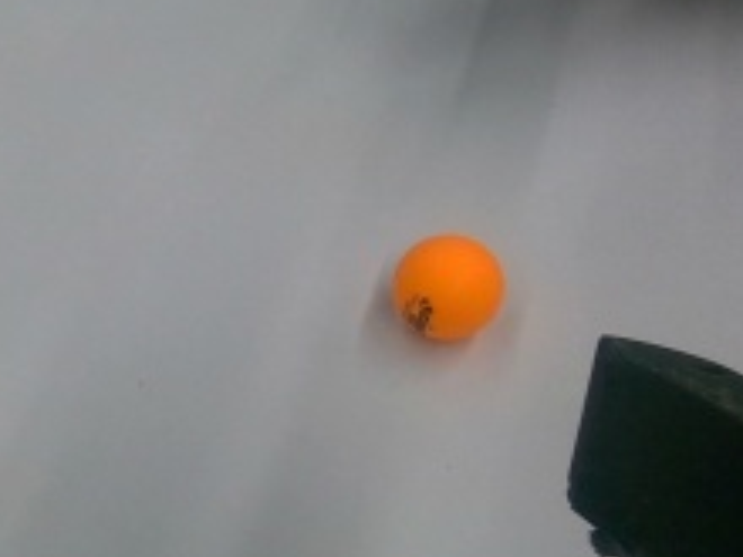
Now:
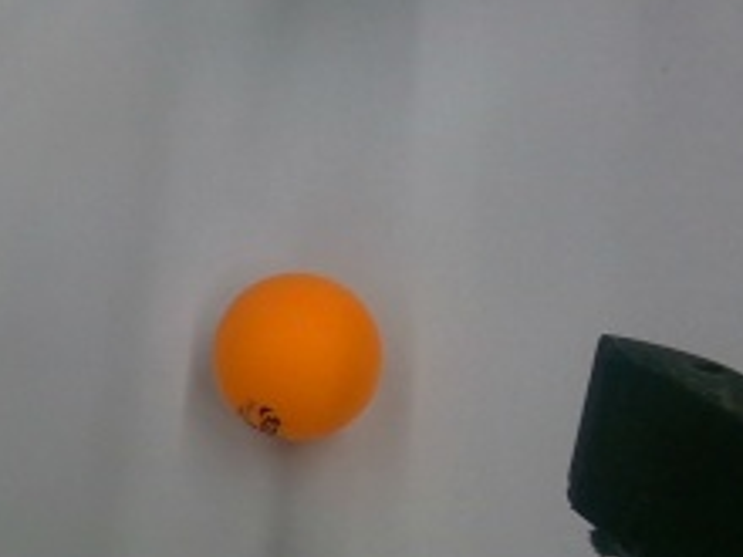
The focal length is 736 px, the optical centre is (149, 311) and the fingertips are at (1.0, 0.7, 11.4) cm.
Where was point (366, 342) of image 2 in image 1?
[495, 281]
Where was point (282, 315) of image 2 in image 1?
[444, 252]
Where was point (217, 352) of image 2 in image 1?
[397, 274]
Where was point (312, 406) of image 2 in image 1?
[454, 309]
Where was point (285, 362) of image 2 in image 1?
[442, 275]
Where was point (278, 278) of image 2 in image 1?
[442, 236]
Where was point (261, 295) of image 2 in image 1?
[431, 243]
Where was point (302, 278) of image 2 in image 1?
[458, 237]
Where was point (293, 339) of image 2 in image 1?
[450, 266]
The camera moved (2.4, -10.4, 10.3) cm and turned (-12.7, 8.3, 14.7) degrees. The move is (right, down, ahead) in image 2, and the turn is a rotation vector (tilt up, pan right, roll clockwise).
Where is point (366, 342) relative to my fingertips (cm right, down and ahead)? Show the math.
Match in image 1: (495, 281)
Lens distortion: small
Without the rotation = (495, 281) rotated by (12.7, -8.3, -14.7) degrees = (346, 47)
Shift in y = 47 - 342 = -295 px
Pixels from centre = 47 - 311 = -264 px
Depth = (focal length × move down - pixels from centre × move ahead) / shift = (736 × (-10.4) - (-264) × 10.3) / (-295) = (-7654.4 - (-2719.2)) / (-295) = -4935.2 / (-295) = 16.7 cm
Right of the camera = (x - centre x) × depth / focal length = (366 - 149) × 16.7 / 736 = 4.9 cm
Down from the camera = (y - centre y) × depth / focal length = (342 - 311) × 16.7 / 736 = 0.7 cm
From the fingertips = (right, down, depth) - fingertips = (4.9, 0.7, 16.7) - (1.0, 0.7, 11.4) = (3.9, 0.0, 5.3) cm
If I closed now, would that point be between the fingertips? no
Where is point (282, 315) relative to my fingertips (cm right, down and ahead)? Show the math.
Match in image 1: (444, 252)
Lens distortion: small
Without the rotation = (444, 252) rotated by (12.7, -8.3, -14.7) degrees = (294, 28)
Shift in y = 28 - 315 = -287 px
Pixels from centre = 28 - 311 = -283 px
Depth = (focal length × move down - pixels from centre × move ahead) / shift = (736 × (-10.4) - (-283) × 10.3) / (-287) = (-7654.4 - (-2914.9)) / (-287) = -4739.5 / (-287) = 16.5 cm
Right of the camera = (x - centre x) × depth / focal length = (282 - 149) × 16.5 / 736 = 3.0 cm
Down from the camera = (y - centre y) × depth / focal length = (315 - 311) × 16.5 / 736 = 0.1 cm
From the fingertips = (right, down, depth) - fingertips = (3.0, 0.1, 16.5) - (1.0, 0.7, 11.4) = (2.0, -0.6, 5.1) cm
If I closed now, would that point be between the fingertips? no
